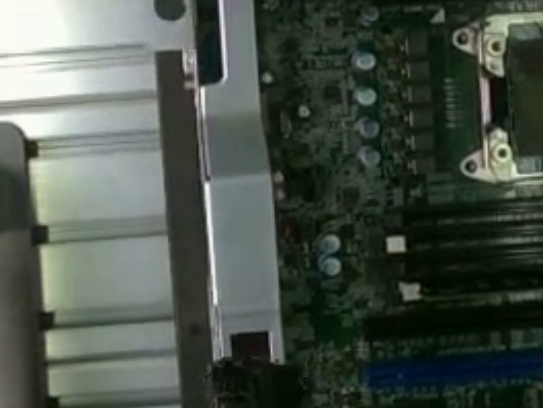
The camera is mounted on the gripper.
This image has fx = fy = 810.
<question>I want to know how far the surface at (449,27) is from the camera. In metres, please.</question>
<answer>0.36 metres</answer>
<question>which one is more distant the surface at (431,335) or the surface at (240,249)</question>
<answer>The surface at (431,335)</answer>
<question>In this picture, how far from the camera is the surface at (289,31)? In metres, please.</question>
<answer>0.35 metres</answer>
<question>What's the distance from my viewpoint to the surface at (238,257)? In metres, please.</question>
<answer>0.21 metres</answer>
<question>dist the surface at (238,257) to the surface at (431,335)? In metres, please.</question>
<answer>0.18 metres</answer>
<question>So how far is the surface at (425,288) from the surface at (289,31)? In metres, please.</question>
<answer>0.12 metres</answer>
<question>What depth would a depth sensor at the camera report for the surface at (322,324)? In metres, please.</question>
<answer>0.36 metres</answer>
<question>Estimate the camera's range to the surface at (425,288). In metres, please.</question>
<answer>0.35 metres</answer>
